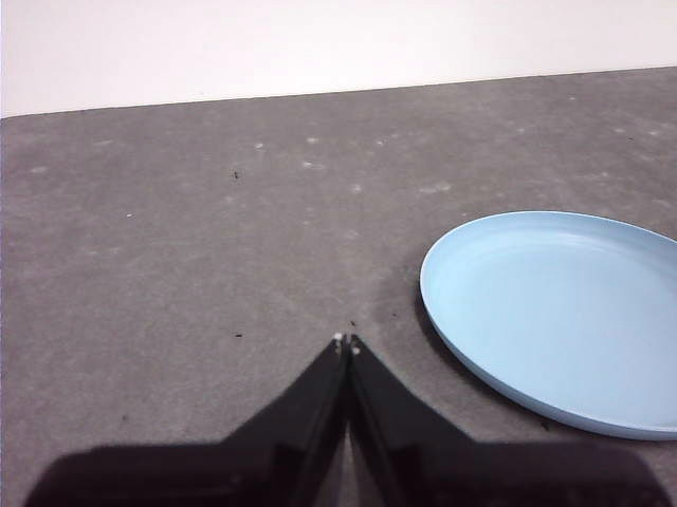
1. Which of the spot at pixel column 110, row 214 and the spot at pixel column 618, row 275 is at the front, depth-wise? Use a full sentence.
Of the spot at pixel column 110, row 214 and the spot at pixel column 618, row 275, the one in front from the camera's view is the spot at pixel column 618, row 275.
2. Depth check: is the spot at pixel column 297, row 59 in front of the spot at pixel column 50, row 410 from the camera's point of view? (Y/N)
N
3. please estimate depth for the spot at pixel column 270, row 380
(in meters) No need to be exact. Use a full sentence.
Relative to the camera, the spot at pixel column 270, row 380 sits at a depth of 0.27 metres.
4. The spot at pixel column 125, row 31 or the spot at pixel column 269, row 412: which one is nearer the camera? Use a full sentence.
Of the spot at pixel column 125, row 31 and the spot at pixel column 269, row 412, the one in front from the camera's view is the spot at pixel column 269, row 412.
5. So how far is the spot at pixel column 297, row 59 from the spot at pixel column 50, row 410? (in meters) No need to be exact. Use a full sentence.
The Euclidean distance from the spot at pixel column 297, row 59 to the spot at pixel column 50, row 410 measures 0.60 metres.
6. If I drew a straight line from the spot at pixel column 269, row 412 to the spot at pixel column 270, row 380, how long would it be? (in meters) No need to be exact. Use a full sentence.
The distance from the spot at pixel column 269, row 412 to the spot at pixel column 270, row 380 is 0.19 metres.
